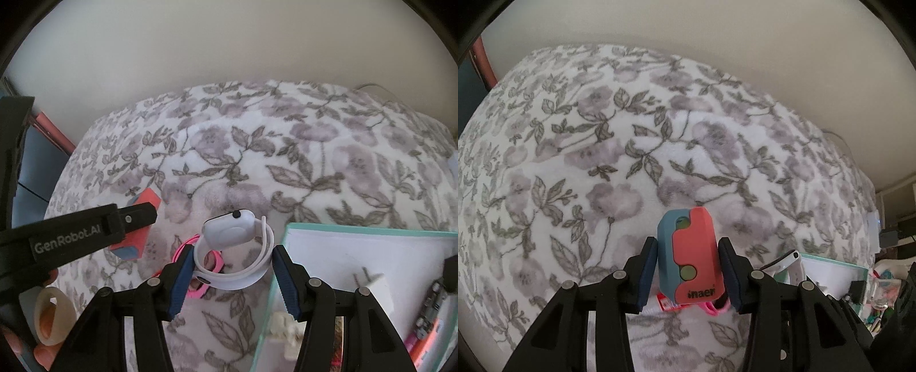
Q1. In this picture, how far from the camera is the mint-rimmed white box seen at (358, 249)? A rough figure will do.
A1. 145 mm.

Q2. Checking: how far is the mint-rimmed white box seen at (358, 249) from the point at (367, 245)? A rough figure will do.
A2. 13 mm.

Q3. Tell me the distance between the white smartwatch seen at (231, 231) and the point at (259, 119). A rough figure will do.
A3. 204 mm.

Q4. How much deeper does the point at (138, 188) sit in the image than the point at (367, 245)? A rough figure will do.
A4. 125 mm.

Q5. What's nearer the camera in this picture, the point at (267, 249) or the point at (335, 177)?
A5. The point at (267, 249).

